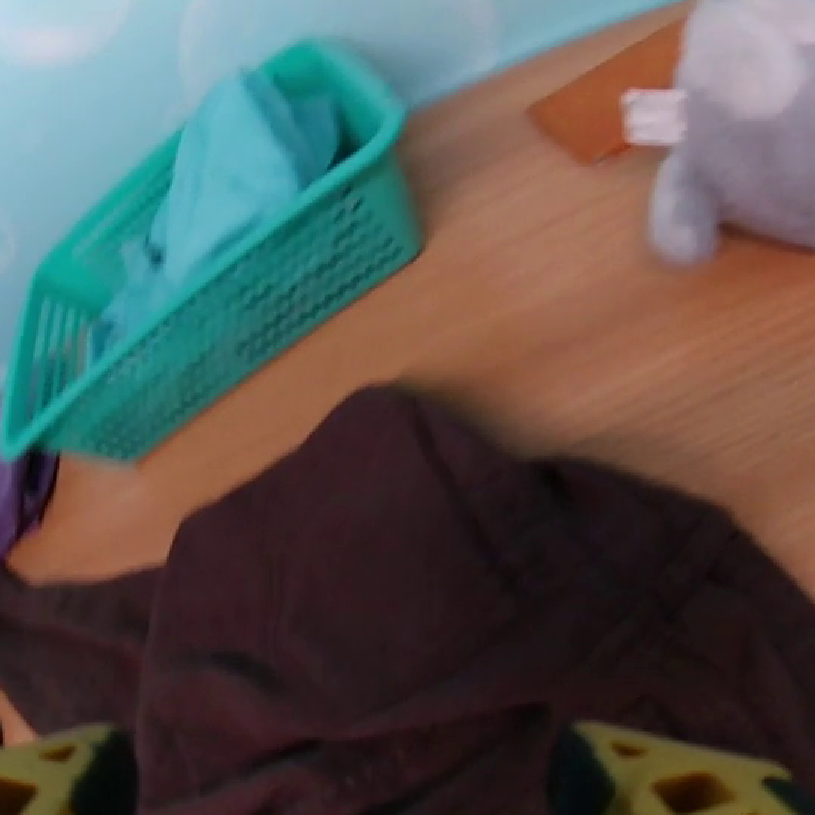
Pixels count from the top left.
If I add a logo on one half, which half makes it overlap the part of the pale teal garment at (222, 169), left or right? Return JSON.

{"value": "left"}

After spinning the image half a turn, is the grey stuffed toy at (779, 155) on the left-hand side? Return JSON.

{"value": "yes"}

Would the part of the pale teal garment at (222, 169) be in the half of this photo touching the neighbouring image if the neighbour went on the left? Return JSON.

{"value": "yes"}

